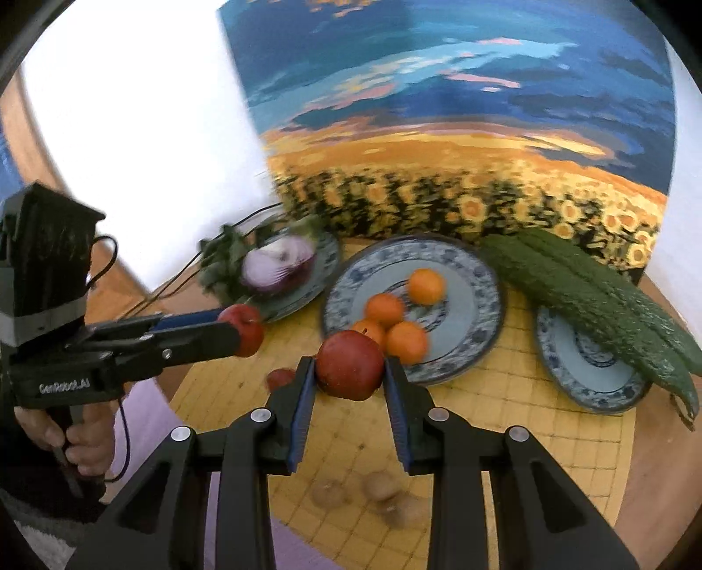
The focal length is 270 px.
Can you tell me whether the point at (420, 271) or the point at (153, 175) is closer to the camera? Tell me briefly. -> Pretty sure it's the point at (420, 271).
Estimate the depth separation of the point at (141, 240) relative to the point at (330, 507). Measure in inches. Tell me briefly. -> By about 9.9 inches.
what depth is the point at (246, 183) at
Measure in inches. Tell me briefly. -> Close to 16.1 inches.
